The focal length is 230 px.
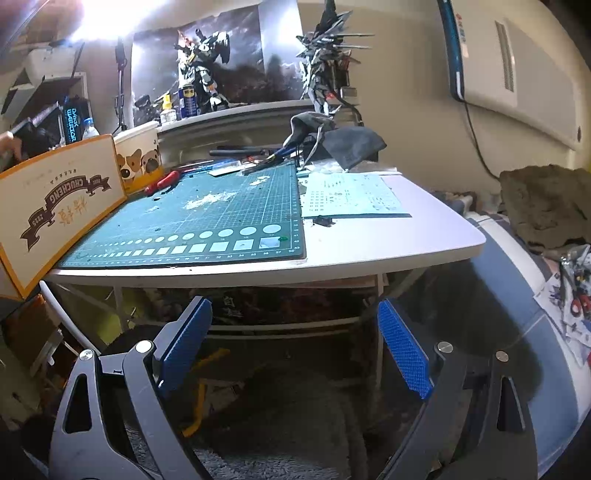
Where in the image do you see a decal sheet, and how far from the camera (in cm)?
(351, 196), 26.7 cm

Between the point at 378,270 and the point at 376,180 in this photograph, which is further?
the point at 376,180

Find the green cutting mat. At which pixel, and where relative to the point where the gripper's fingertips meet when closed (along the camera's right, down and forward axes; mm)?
[207,222], offset (-96, -54, 110)

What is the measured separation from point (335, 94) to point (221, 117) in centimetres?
27.9

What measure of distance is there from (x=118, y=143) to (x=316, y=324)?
68.7 centimetres

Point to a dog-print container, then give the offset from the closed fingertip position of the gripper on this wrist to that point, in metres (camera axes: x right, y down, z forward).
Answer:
(140, 159), offset (-0.346, -0.213, 0.280)

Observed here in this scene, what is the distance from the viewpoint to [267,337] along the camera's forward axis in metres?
0.81

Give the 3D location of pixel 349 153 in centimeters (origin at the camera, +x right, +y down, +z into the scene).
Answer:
(9.8, -14.7, 37.3)

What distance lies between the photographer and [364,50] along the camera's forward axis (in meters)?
0.51

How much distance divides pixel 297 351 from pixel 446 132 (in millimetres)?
984

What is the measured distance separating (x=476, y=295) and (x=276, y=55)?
2.644 ft

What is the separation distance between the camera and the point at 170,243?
0.673ft

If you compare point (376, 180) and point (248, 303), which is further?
point (248, 303)

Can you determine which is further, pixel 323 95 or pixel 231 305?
pixel 231 305

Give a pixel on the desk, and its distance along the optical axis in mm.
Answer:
(369, 255), 166 mm

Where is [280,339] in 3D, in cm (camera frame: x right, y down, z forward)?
(-5.4, 41.0, 85.1)

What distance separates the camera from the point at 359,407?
55.9 cm

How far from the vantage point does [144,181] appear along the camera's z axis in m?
0.44

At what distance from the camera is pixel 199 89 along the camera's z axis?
0.47 m

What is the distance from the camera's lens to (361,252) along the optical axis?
0.557 feet

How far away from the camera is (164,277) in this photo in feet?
0.54
